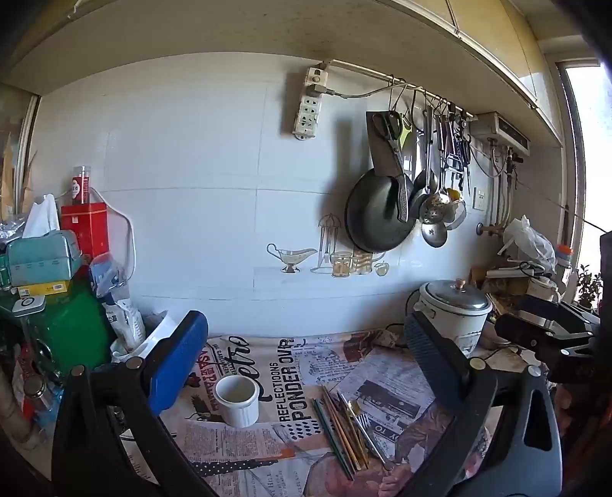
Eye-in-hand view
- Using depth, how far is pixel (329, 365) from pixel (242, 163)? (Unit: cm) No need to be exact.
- 59cm
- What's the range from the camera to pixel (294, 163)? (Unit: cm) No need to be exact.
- 56cm
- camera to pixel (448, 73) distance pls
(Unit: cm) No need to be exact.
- 39cm
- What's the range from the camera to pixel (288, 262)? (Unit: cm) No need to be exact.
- 62cm
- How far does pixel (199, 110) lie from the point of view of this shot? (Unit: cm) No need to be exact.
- 47cm
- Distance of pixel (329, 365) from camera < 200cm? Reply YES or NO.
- YES
